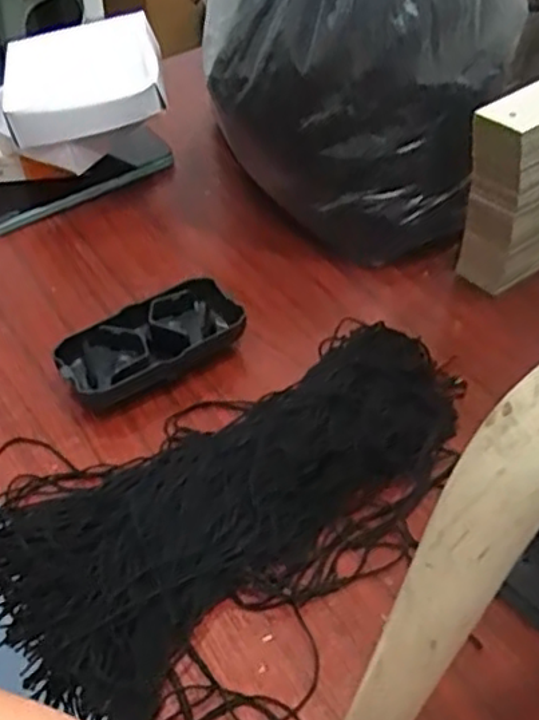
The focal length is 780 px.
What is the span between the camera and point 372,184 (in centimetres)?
49.7

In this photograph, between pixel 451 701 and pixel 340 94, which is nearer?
pixel 451 701

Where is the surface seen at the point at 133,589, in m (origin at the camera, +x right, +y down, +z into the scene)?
(-0.061, 0.103, 0.341)

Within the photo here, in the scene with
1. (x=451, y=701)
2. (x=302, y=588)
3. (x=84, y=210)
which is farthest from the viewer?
(x=84, y=210)

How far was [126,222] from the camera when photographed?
22.46 inches

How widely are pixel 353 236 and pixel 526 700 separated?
0.946ft

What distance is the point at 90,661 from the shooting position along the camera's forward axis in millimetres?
323

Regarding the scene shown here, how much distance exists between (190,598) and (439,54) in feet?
1.070

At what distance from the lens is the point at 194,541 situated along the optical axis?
0.362 meters

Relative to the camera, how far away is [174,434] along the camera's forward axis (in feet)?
1.406

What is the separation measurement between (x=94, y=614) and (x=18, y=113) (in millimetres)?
338

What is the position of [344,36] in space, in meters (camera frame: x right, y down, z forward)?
(0.039, -0.176, 0.454)

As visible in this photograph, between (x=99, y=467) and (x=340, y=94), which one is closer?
(x=99, y=467)

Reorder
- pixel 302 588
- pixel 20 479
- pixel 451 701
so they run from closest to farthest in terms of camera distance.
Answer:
pixel 451 701 → pixel 302 588 → pixel 20 479

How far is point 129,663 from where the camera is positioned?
0.327 metres

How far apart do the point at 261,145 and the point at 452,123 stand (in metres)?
0.113

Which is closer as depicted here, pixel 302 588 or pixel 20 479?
pixel 302 588

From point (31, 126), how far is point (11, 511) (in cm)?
26.7

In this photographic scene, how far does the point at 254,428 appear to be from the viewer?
39.7 cm

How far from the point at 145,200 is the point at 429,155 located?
21.0 centimetres

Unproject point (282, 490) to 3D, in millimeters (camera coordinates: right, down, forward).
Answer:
(6, 64, 384)

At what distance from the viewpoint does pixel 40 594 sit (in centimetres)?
34.4

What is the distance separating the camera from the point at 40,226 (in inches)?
22.55
